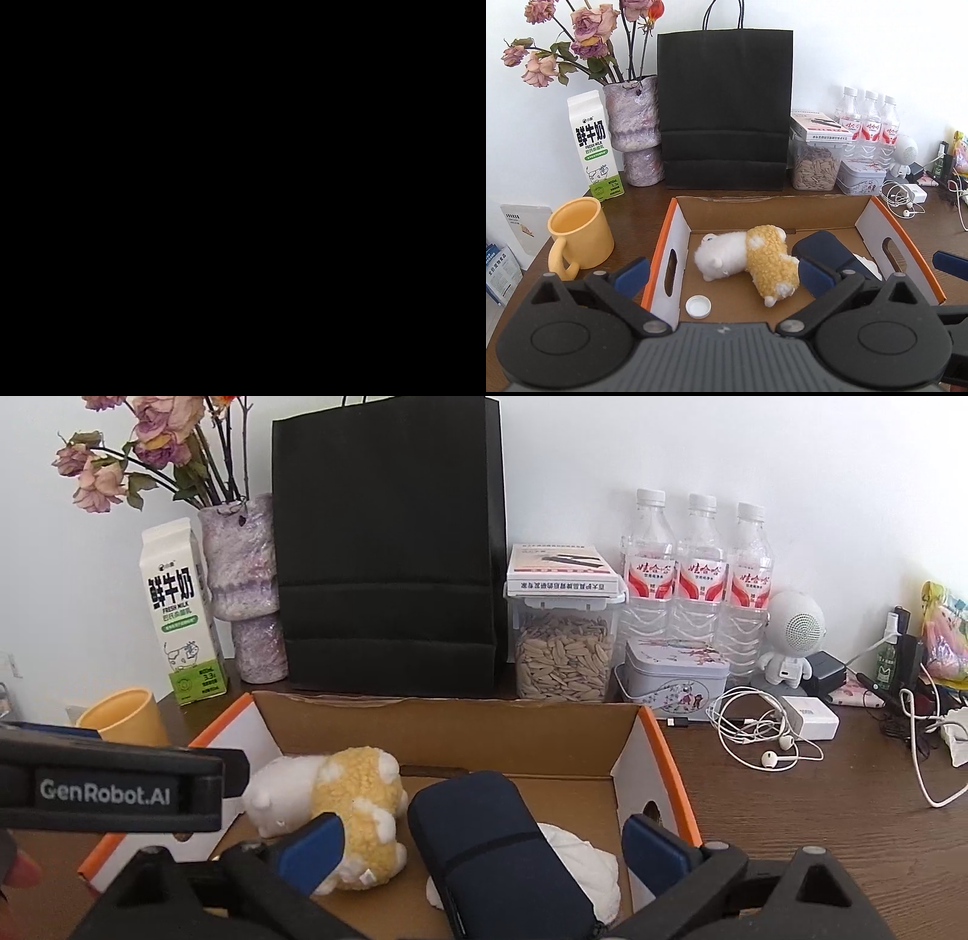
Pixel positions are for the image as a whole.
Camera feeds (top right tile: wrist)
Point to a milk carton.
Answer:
[592,146]

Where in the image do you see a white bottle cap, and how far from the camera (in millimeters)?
[698,307], 254 millimeters

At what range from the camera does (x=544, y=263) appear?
302 millimetres

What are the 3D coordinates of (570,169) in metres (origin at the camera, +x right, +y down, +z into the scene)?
(-0.500, -0.088, 0.621)

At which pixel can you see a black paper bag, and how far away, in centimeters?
(726, 108), 41.8 centimeters

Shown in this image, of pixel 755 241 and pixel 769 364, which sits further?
pixel 755 241

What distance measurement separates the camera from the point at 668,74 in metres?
0.387

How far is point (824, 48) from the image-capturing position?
1.391 ft

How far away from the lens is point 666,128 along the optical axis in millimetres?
442

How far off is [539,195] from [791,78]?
3.001ft

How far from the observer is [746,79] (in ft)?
1.264

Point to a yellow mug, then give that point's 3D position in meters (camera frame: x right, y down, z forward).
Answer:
(580, 234), at (-0.202, 0.053, 0.274)

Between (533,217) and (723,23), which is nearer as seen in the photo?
(723,23)

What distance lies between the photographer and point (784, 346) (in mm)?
49

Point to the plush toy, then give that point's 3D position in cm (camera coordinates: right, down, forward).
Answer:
[747,261], at (2.6, 8.0, 27.8)

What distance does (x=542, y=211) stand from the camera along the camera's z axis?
2.362 ft

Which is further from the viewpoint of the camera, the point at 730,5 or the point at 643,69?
the point at 643,69

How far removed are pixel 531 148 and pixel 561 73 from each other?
461mm

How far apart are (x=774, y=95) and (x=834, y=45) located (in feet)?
0.766

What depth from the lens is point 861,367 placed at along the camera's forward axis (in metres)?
0.037

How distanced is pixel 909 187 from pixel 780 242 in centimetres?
42.5

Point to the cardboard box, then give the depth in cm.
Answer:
(788,211), 35.4 cm

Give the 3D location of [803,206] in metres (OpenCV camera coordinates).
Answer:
(0.119, 0.016, 0.350)
